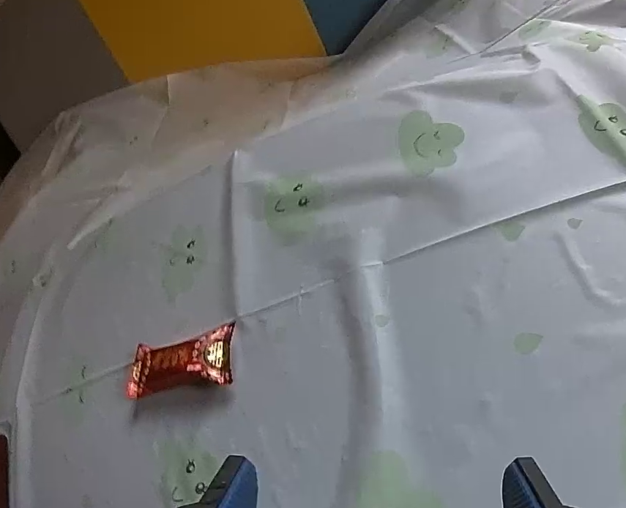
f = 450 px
Seen from the camera, the spot at pixel (433, 363) lies at a depth of 20.4 centimetres.
Between the spot at pixel (618, 23) and the spot at pixel (327, 274), the distance is 41.8 centimetres.
Out of the spot at pixel (407, 58) and the spot at pixel (618, 23), closest to the camera is the spot at pixel (618, 23).
The 3D distance between the spot at pixel (433, 363) and the spot at pixel (446, 495) comes to 6.4 centimetres.
The camera sees the spot at pixel (104, 85) at a depth of 84.5 centimetres.
From the viewpoint of this photo, the spot at pixel (457, 241) is 23.8 centimetres away.
Along the camera's viewing axis, the spot at pixel (446, 495) is 16.4 centimetres out.
Relative to the camera, the spot at pixel (327, 274) sits at a depth of 26.3 centimetres.
